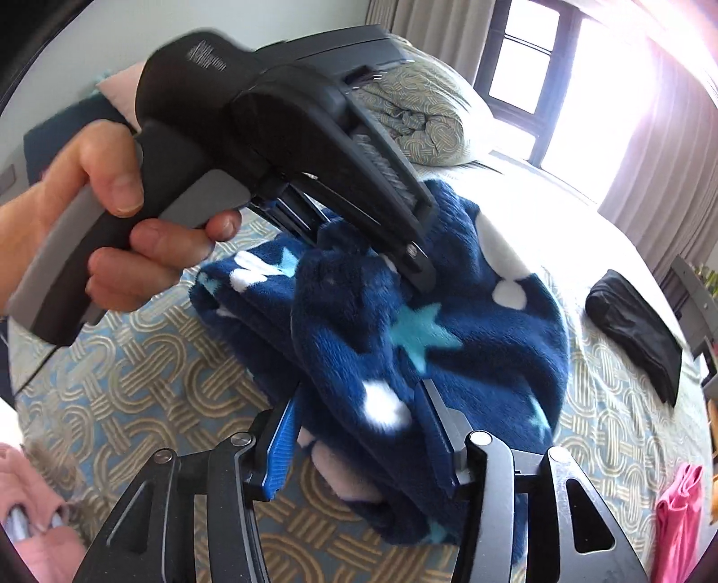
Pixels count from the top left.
[request] What's the distance between the point at (400, 215) and the pillow at pixel (426, 117)? (Unit: centimetres) Just the number.
[reply] 69.9
[request] Find which of the point at (400, 215) and the pillow at pixel (426, 117) lies farther from the camera.
[reply] pillow at pixel (426, 117)
[request] Check if the point at (438, 434) is closer to camera than the point at (557, 114).
[reply] yep
[request] For the log: distance between the point at (585, 361) and the point at (489, 194)? (Unit: centimetres) Just the number.
[reply] 49.2
[request] I'd like the distance from the camera to the point at (585, 361). (Unit: centimetres) Just the number.
[reply] 25.0
[request] Work out how far the point at (489, 194) is from the camera's viewpoint. (Unit: centimetres) Just the number.
[reply] 59.0
[request] Could you estimate how far the point at (426, 529) is from the camera? (Unit: centimetres) Just the number.
[reply] 10.3
[request] distance camera the point at (570, 274)
(Unit: centimetres) Just the number.
[reply] 39.3
